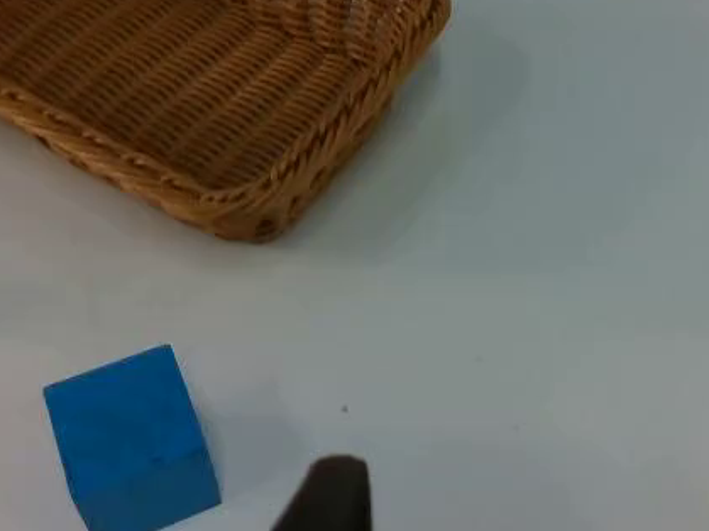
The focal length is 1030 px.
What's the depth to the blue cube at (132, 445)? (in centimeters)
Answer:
38.7 centimeters.
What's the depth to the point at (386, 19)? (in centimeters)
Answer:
54.7 centimeters.
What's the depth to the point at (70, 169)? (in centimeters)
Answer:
54.3 centimeters.
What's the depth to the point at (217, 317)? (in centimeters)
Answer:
48.1 centimeters.
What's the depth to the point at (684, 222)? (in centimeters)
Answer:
50.5 centimeters.
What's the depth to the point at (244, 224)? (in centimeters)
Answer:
46.0 centimeters.
